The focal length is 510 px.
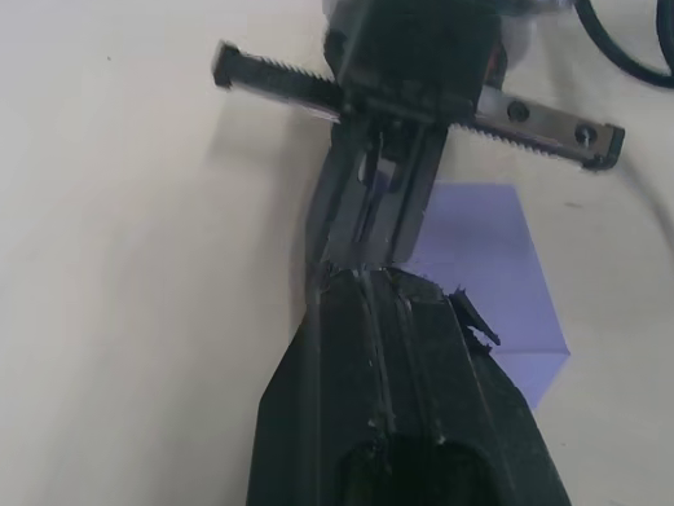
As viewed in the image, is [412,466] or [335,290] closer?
[412,466]

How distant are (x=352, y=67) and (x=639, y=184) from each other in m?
0.13

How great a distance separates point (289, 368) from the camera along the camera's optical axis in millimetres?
70

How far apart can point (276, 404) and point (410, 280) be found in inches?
1.11

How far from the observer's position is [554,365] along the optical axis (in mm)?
155

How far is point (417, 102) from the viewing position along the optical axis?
5.29 inches

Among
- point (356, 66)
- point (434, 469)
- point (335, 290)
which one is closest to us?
point (434, 469)

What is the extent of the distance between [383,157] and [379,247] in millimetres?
26

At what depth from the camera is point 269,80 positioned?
0.541ft

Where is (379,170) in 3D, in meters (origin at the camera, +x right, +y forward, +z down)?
(0.012, 0.148, -0.024)

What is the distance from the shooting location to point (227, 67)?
0.16 m

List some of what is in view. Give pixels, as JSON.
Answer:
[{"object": "paper", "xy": [490, 256]}]

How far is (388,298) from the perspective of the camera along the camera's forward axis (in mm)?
74

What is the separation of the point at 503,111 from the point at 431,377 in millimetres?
106

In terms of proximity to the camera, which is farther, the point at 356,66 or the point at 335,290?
the point at 356,66

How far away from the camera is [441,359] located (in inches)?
2.57

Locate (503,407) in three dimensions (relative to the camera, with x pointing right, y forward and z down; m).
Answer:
(0.021, 0.064, 0.019)

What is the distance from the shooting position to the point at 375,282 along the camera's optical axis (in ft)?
0.26
